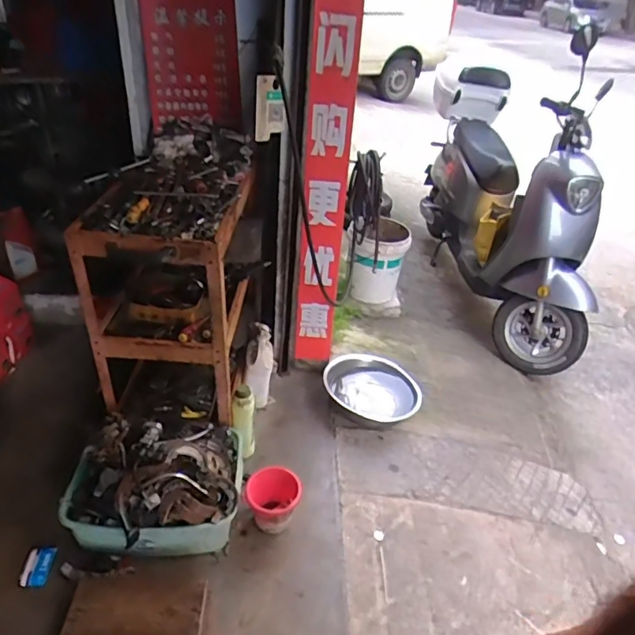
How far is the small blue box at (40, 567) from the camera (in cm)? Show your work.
Edges: (45, 546), (30, 587)
True size ≈ 11.3 cm
Size in pixels = √((45 − 30)² + (587 − 546)²) = 44 px
Focal length ≈ 520 px
Distance = focal length × true size / size in pixels = 520 × 11.3 / 44 = 133.5 cm
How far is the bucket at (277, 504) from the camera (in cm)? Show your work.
Edges: (273, 466), (273, 534)
True size ≈ 18.8 cm
Size in pixels = 534 − 466 = 68 px
Distance = focal length × true size / size in pixels = 520 × 18.8 / 68 = 143.8 cm
